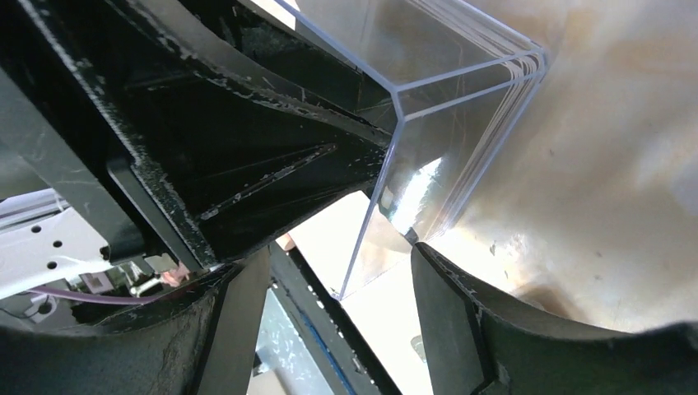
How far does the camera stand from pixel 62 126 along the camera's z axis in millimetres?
72

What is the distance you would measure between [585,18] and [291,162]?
90 millimetres

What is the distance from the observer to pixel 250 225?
114mm

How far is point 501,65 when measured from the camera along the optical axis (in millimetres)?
98

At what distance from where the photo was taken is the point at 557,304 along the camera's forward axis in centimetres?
13.2

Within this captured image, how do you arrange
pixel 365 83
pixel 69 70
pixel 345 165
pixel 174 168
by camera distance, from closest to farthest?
pixel 69 70, pixel 174 168, pixel 345 165, pixel 365 83

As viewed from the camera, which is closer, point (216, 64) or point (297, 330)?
point (216, 64)

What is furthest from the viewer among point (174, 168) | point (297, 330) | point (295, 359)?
point (295, 359)

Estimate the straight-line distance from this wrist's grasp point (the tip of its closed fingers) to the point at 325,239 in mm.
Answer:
135

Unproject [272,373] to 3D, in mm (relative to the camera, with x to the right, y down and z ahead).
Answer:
(-148, 332, 678)

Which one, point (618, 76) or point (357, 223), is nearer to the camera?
point (618, 76)

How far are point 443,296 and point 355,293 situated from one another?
0.179 meters

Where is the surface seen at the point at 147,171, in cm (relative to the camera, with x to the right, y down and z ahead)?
(-4.7, -0.7, 8.2)

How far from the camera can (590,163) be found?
10.5 centimetres

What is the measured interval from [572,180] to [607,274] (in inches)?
1.28

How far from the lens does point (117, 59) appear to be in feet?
0.225

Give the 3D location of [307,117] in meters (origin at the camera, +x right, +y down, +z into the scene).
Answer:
(-0.012, -0.023, 0.101)

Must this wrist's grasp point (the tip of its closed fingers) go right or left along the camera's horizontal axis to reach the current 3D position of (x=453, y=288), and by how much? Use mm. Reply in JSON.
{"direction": "right", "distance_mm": 32}

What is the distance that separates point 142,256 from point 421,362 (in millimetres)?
190

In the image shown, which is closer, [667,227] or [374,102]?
[667,227]

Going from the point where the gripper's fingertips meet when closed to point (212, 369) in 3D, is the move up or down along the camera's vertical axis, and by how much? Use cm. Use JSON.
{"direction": "down", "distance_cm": 2.0}

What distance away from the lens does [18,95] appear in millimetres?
64

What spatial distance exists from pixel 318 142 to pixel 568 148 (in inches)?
3.02

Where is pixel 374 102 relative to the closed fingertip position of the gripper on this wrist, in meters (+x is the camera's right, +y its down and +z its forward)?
(0.015, -0.062, 0.001)

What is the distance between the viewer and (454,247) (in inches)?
6.53

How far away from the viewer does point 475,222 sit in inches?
5.89

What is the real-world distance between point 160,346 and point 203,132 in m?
0.051
